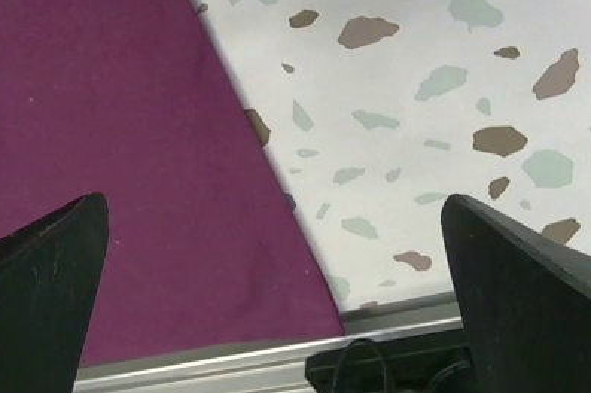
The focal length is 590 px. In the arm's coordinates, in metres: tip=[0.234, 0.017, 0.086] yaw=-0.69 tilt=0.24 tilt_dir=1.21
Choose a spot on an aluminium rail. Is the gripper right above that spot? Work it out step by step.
Aluminium rail: pixel (238, 375)
Going straight down, the gripper lands at: (294, 50)
Gap right in the picture ≈ -0.031 m
Gap up in the picture ≈ -0.236 m
Picture right, in the arm's axes = (cos(yaw), sin(yaw)) = (cos(-0.69), sin(-0.69)) = (0.771, -0.637)
Picture up, in the arm's axes = (-sin(yaw), cos(yaw)) = (0.637, 0.771)
Move = gap right × picture right + gap up × picture up = -0.031 × (0.771, -0.637) + (-0.236) × (0.637, 0.771) = (-0.174, -0.162) m
New position = tip + move = (0.234, 0.017) + (-0.174, -0.162) = (0.060, -0.145) m
Distance to move = √((-0.174)² + (-0.162)²) = 0.238 m
Lined up (within 0.02 m)? 0.238 ≥ 0.02, so no
